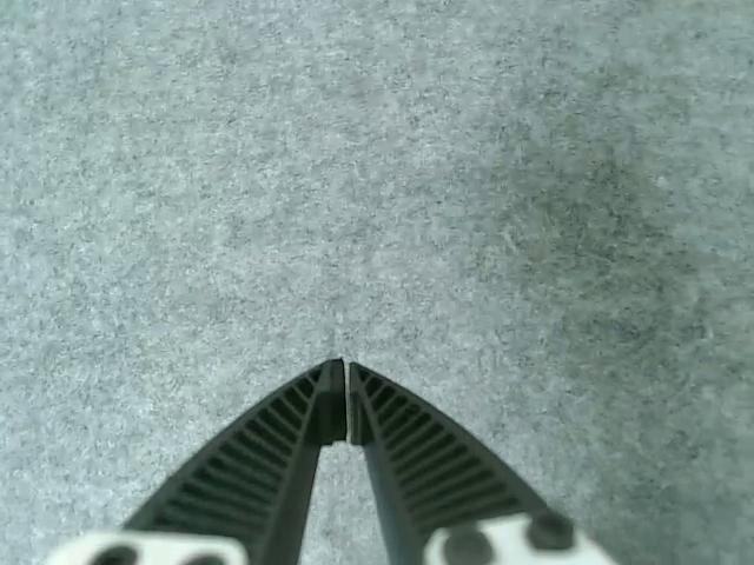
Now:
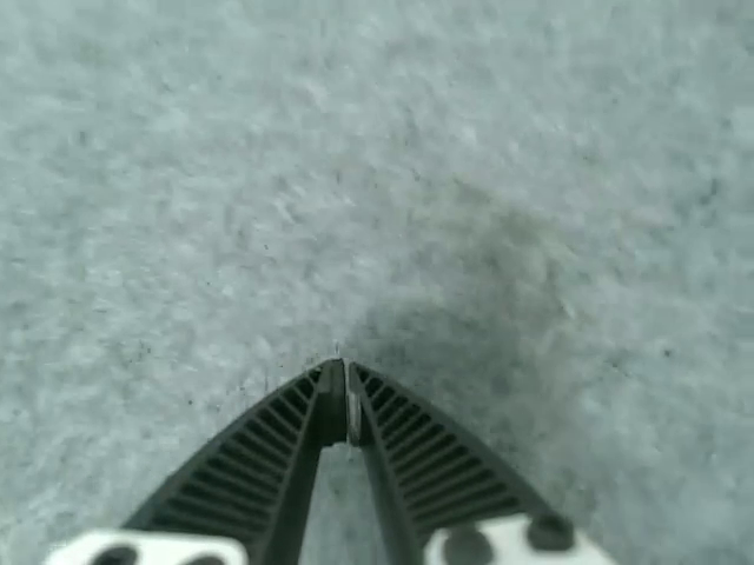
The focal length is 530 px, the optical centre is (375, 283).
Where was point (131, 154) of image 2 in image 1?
[397, 183]
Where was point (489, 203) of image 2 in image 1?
[665, 236]
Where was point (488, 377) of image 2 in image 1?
[641, 370]
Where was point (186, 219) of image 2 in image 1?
[438, 239]
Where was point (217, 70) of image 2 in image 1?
[455, 102]
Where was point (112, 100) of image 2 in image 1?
[379, 133]
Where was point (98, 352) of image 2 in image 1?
[390, 330]
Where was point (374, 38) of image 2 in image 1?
[587, 67]
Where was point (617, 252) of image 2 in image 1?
out of view
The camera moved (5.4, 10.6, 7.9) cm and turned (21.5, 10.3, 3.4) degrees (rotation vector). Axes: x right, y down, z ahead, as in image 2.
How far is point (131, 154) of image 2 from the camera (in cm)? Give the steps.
Same point in image 1: (397, 183)
Lens distortion: small
With the camera's turn undone = (397, 183) rotated by (-21.5, -10.3, -3.4) degrees = (300, 386)
Parallax in y = 386 - 154 = 232 px
Pixels from centre = 386 - 283 = 103 px
Depth = (focal length * move down - pixels from centre * move ahead) / parallax = (530 * 10.6 - 103 * 7.9) / 232 = (5618 - 813.7) / 232 = 4804.3 / 232 = 20.7 cm
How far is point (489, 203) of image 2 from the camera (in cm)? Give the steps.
Same point in image 1: (665, 236)
Lens distortion: small
With the camera's turn undone = (665, 236) rotated by (-21.5, -10.3, -3.4) degrees = (560, 421)
Parallax in y = 421 - 203 = 218 px
Pixels from centre = 421 - 283 = 138 px
Depth = (focal length * move down - pixels from centre * move ahead) / parallax = (530 * 10.6 - 138 * 7.9) / 218 = (5618 - 1090.2) / 218 = 4527.8 / 218 = 20.8 cm
